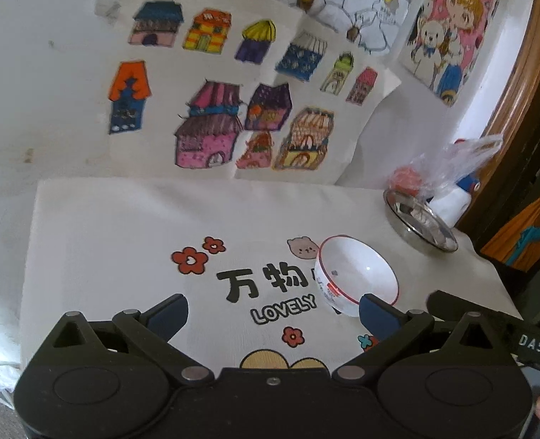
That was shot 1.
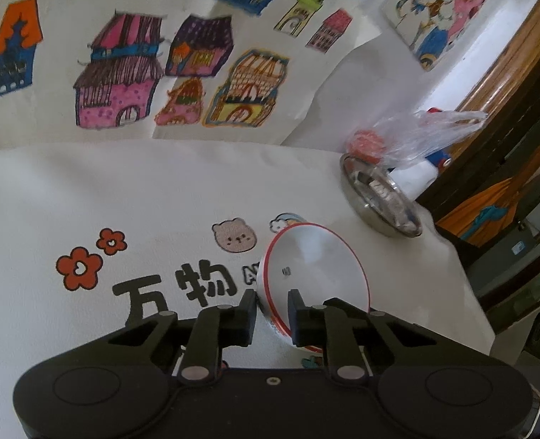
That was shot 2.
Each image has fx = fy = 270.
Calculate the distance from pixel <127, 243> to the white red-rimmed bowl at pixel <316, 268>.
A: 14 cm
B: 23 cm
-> A
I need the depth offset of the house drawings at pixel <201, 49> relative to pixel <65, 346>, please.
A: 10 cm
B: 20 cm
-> A
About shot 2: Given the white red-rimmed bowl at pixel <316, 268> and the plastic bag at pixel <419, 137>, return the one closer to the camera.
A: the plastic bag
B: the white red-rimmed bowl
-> B
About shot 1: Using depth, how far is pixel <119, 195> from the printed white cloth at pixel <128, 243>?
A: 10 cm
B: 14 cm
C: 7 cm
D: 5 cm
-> C
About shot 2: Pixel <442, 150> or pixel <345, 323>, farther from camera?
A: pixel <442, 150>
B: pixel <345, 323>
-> A
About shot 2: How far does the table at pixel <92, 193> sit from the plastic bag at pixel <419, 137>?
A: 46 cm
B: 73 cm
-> A
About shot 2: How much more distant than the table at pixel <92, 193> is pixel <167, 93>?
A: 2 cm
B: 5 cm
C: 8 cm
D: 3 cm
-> B
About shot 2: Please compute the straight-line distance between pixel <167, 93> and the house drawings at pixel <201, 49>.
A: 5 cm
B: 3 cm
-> A
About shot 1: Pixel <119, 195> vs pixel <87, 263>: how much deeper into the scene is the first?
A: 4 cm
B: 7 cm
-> B
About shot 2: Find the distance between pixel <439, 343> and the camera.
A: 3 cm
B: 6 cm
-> B
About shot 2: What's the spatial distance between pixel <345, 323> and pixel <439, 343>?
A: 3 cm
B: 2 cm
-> A
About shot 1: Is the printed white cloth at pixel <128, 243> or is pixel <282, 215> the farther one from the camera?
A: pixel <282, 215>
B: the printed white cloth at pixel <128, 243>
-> A
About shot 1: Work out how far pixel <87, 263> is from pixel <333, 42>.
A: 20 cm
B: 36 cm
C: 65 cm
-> B
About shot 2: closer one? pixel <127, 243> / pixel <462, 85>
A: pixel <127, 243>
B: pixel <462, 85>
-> A
